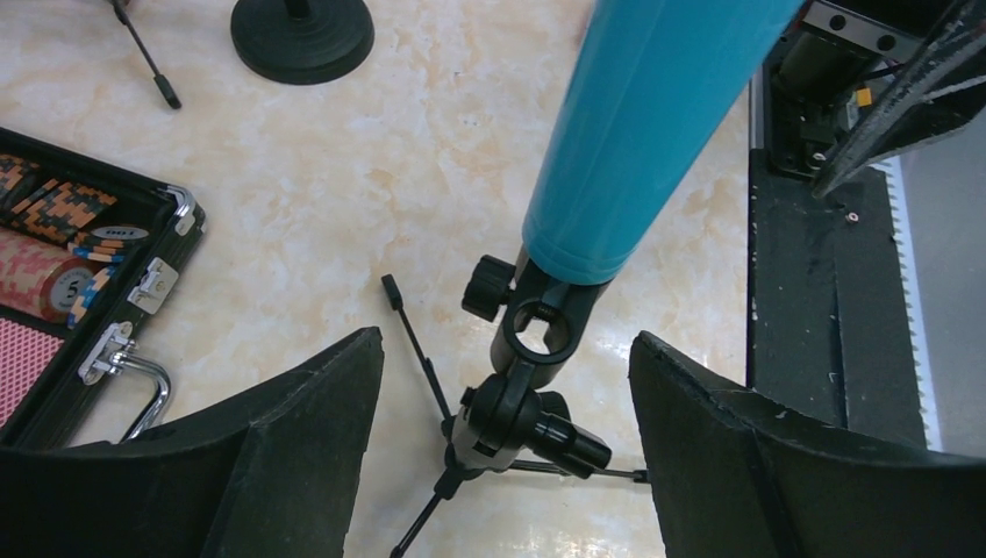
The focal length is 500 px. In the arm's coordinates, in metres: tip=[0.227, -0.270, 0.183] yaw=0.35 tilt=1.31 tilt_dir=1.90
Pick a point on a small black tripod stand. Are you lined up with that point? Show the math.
Small black tripod stand: at (447, 481)
Going straight down, the gripper lands at: (501, 344)
Gap right in the image ≈ -0.019 m
Gap up in the image ≈ -0.030 m
Image right, in the arm's axes = (cos(yaw), sin(yaw)) = (cos(0.35), sin(0.35)) = (0.939, 0.343)
Image up, in the arm's axes = (-sin(yaw), cos(yaw)) = (-0.343, 0.939)
Move = gap right * image right + gap up * image up = -0.019 * (0.939, 0.343) + (-0.030) * (-0.343, 0.939) = (-0.008, -0.035) m
New position = tip + move = (0.227, -0.270) + (-0.008, -0.035) = (0.219, -0.305) m
Distance to move = sqrt((-0.008)^2 + (-0.035)^2) = 0.036 m
Lined up (within 0.02 m)? 0.036 >= 0.02, so no
